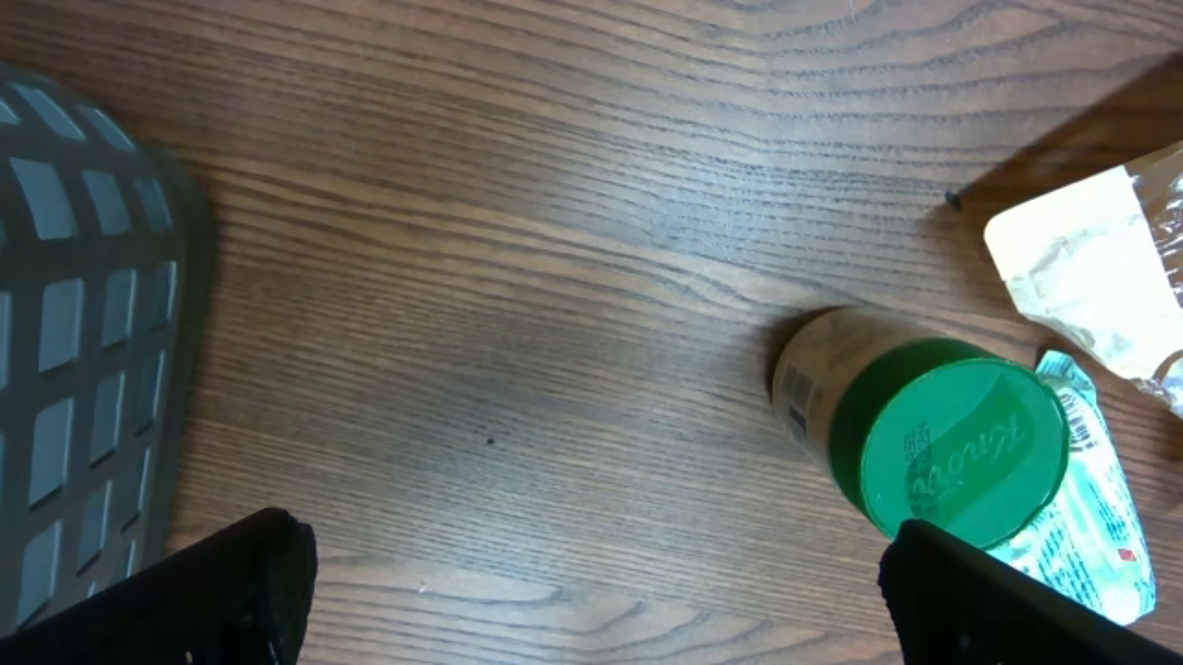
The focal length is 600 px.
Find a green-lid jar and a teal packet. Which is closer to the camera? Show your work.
Green-lid jar: at (930, 422), depth ≈ 17.8 cm
Teal packet: at (1078, 551), depth ≈ 25.1 cm
Compare the depths: 17.8 < 25.1
Answer: green-lid jar
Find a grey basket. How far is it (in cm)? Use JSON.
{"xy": [104, 220], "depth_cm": 15.8}
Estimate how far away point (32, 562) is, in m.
0.16
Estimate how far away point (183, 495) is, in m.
0.26
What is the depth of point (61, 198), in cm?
14.3
